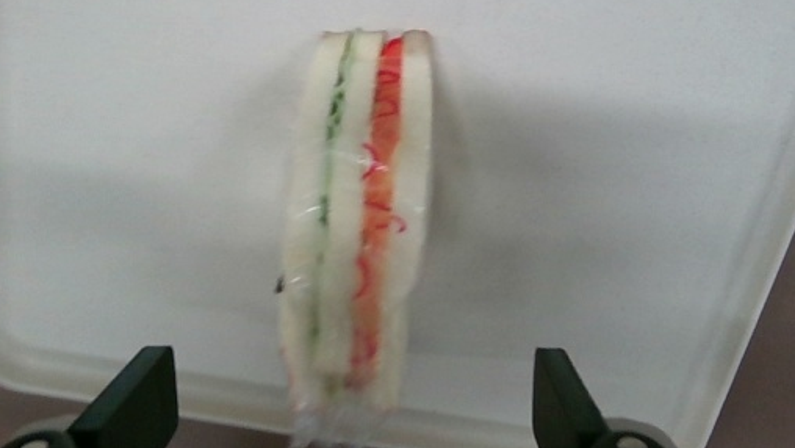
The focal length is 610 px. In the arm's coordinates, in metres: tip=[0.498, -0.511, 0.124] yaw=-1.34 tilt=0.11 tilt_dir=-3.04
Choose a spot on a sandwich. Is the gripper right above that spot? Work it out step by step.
Sandwich: at (357, 265)
Where the gripper would land: (368, 290)
Error right in the image ≈ -0.005 m
Error up in the image ≈ 0.006 m
Image right, in the arm's axes = (cos(yaw), sin(yaw)) = (cos(-1.34), sin(-1.34)) = (0.229, -0.973)
Image up, in the arm's axes = (-sin(yaw), cos(yaw)) = (0.973, 0.229)
Move = error right * image right + error up * image up = -0.005 * (0.229, -0.973) + 0.006 * (0.973, 0.229) = (0.005, 0.006) m
Goal = tip + move = (0.498, -0.511) + (0.005, 0.006) = (0.503, -0.505) m
Distance to move = sqrt(0.005^2 + 0.006^2) = 0.008 m
Lined up (within 0.02 m)? 0.008 < 0.02, so yes
